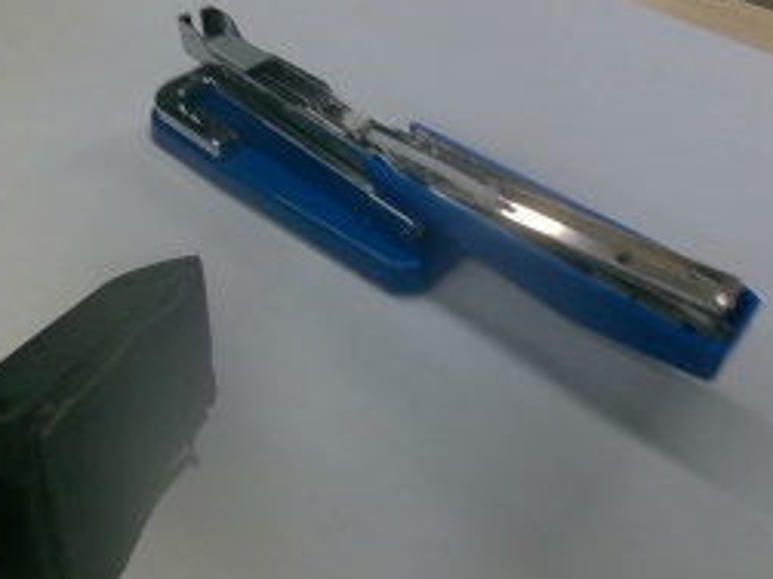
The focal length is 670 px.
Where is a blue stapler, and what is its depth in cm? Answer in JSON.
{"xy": [377, 189], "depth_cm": 20.1}
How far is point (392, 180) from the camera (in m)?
0.20
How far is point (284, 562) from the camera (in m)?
0.14
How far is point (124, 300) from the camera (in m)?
0.07
